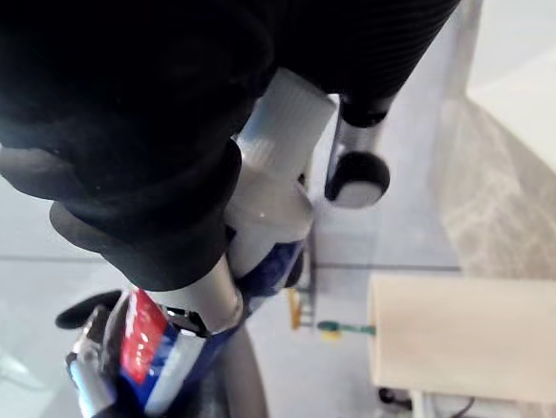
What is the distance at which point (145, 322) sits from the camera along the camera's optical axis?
11.4 centimetres

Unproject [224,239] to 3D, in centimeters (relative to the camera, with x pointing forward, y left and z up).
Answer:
(8.0, 1.5, -0.9)

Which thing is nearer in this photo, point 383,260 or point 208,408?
point 208,408

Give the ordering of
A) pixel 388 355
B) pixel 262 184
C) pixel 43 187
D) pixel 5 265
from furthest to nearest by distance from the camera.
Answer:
pixel 5 265 → pixel 388 355 → pixel 262 184 → pixel 43 187

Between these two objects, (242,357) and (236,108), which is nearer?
(236,108)

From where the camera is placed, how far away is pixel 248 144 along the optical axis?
87 mm

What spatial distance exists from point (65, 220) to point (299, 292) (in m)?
0.586

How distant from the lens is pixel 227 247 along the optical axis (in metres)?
0.093

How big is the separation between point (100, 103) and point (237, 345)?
0.135 m

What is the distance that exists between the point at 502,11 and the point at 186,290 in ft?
1.338

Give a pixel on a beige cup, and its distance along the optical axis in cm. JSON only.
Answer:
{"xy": [447, 337], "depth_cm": 19.8}

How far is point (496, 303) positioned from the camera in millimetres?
198

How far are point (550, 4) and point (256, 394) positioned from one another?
0.426m

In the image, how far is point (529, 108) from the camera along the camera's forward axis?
0.938 feet

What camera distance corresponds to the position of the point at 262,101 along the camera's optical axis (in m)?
0.081

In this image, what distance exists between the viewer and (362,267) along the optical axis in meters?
0.698

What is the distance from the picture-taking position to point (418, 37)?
7.0 centimetres

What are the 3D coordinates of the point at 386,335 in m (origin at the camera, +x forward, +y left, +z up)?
(0.208, -0.078, -0.091)
